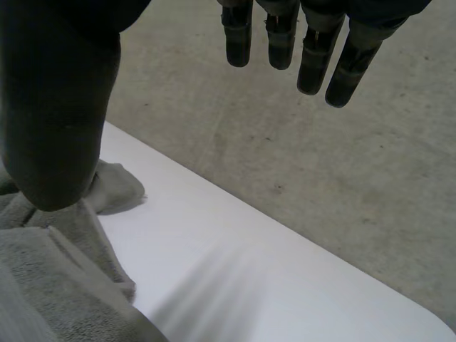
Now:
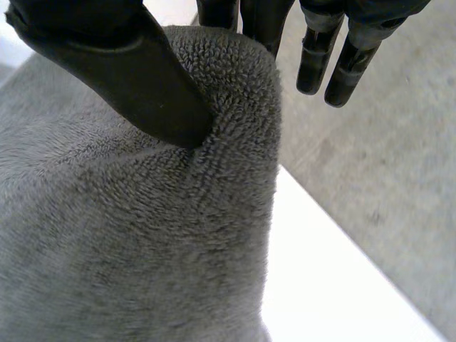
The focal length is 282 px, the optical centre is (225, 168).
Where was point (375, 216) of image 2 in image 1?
[277, 187]
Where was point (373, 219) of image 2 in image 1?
[276, 191]
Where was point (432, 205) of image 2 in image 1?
[314, 163]
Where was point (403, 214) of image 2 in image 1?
[296, 178]
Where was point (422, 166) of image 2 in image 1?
[298, 133]
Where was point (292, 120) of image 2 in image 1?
[182, 124]
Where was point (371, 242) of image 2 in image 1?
[280, 210]
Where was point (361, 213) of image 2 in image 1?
[265, 188]
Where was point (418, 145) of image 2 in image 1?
[289, 117]
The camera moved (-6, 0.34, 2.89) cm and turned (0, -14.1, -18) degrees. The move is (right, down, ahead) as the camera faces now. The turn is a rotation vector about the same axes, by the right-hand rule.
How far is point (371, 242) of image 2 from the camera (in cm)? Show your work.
Match in image 1: (280, 210)
Lens distortion: small
Without the rotation = (280, 210) rotated by (0, 14.1, 18) degrees = (338, 241)
Shift in x = 338 − 371 = -33 px
Pixels from centre = 338 − 225 = 113 px
Depth = (focal length × move right − pixels from centre × move ahead) ÷ shift = (282 × (-6) − 113 × 2.89) ÷ (-33) = (-1692 − 326.57) ÷ (-33) = -2018.57 ÷ (-33) = 61.2 cm
